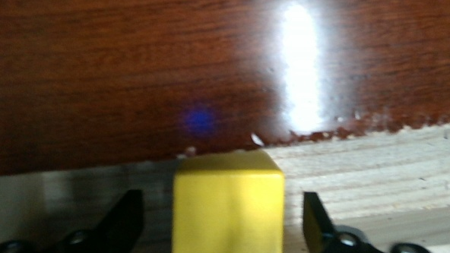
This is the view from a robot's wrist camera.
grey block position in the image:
Grey block not found.
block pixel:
(229, 215)
